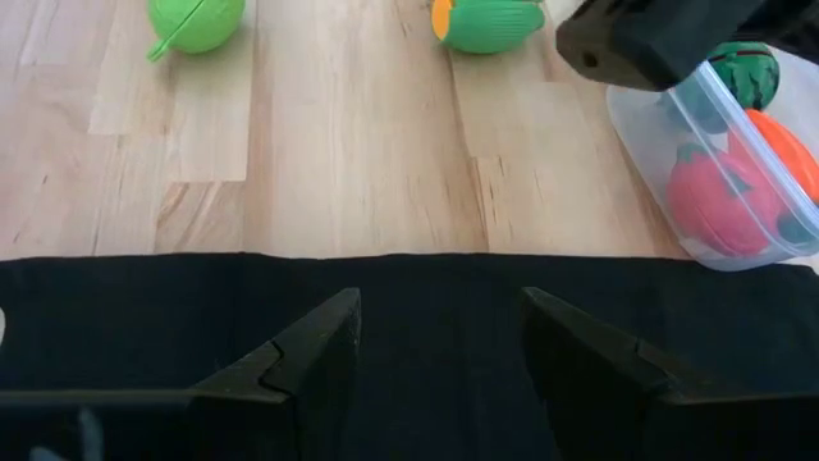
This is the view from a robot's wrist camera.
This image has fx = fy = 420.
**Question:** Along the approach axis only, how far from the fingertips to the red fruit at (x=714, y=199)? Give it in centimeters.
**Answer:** 12.7cm.

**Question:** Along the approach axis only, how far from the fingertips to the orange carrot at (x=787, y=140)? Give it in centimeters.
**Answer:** 14.3cm.

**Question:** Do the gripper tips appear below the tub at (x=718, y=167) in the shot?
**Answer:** Yes.

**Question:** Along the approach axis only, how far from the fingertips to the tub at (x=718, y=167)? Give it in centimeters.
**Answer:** 12.5cm.

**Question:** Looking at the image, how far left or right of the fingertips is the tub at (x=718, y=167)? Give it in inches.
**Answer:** Right: 6.1in.

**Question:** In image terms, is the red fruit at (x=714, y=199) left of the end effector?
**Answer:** No.

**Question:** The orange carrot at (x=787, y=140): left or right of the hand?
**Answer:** Right.

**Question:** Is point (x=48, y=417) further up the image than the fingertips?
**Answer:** No.

